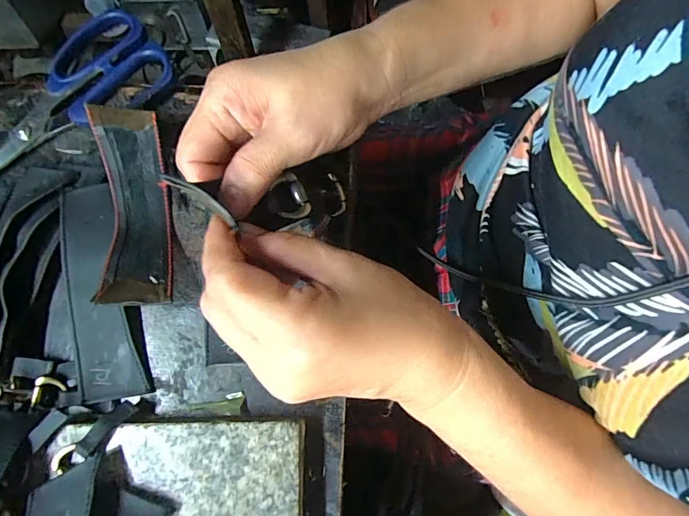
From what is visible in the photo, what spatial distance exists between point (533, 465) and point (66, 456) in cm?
24.6

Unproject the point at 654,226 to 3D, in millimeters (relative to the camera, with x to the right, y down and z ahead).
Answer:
(138, -14, 184)

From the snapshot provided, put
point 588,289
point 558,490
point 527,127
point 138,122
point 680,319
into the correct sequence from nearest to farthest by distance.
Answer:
point 680,319, point 558,490, point 588,289, point 138,122, point 527,127

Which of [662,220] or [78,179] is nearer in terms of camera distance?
[662,220]

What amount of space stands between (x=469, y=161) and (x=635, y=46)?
0.16 meters

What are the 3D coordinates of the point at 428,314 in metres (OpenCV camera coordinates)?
(0.036, 0.024, 0.175)

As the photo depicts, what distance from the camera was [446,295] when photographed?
362 millimetres

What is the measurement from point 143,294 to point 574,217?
24.6 centimetres

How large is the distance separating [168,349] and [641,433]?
259mm

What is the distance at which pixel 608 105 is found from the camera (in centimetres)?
19.5

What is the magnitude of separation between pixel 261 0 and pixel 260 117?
0.82 meters

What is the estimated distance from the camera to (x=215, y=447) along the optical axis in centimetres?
23.0

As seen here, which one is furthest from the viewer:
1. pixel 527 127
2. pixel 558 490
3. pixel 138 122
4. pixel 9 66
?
pixel 9 66

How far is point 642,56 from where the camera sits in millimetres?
180

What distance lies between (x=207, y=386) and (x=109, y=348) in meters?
0.06

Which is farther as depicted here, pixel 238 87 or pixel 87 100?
pixel 87 100

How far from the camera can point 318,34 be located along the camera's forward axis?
82.5 centimetres

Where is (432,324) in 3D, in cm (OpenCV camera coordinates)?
(3.7, 2.8, 17.3)

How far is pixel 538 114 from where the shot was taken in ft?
1.00

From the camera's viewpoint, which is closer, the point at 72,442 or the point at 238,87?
the point at 238,87

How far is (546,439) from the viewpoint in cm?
18.9

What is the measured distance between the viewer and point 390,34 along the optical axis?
213 millimetres

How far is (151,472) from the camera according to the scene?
0.750ft
